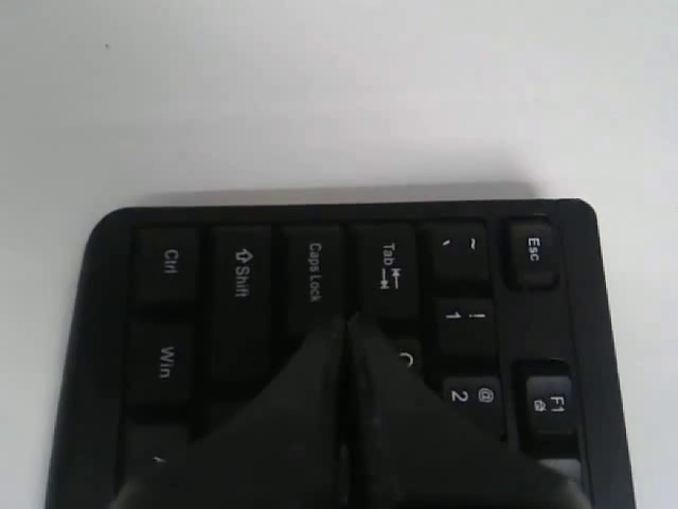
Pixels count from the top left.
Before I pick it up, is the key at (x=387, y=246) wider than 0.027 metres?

No

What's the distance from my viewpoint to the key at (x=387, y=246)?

About 14 centimetres

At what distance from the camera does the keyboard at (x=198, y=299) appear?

About 13 centimetres

